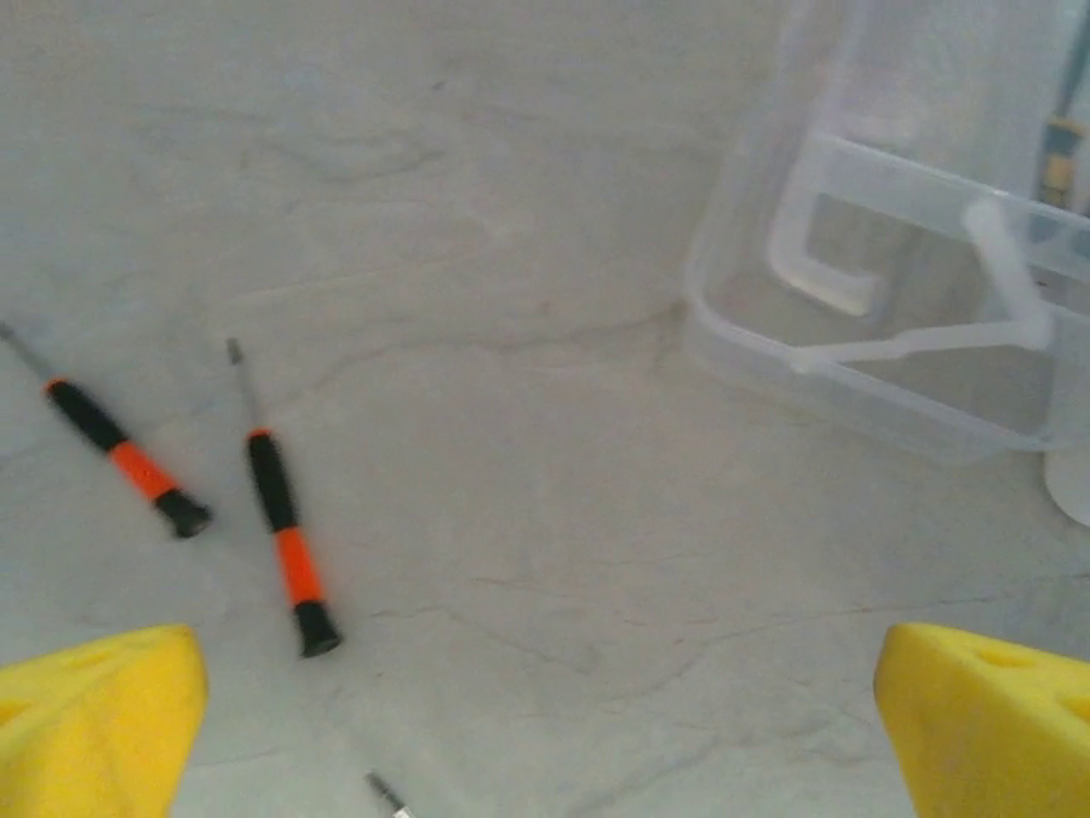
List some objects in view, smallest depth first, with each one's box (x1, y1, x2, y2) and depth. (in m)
- orange and black screwdriver: [227, 339, 342, 658], 0.241 m
- orange and black screwdriver: [1030, 9, 1090, 242], 0.253 m
- orange and black screwdriver: [0, 322, 211, 539], 0.258 m
- white round object: [1044, 445, 1090, 527], 0.280 m
- clear plastic container: [686, 0, 1090, 462], 0.332 m

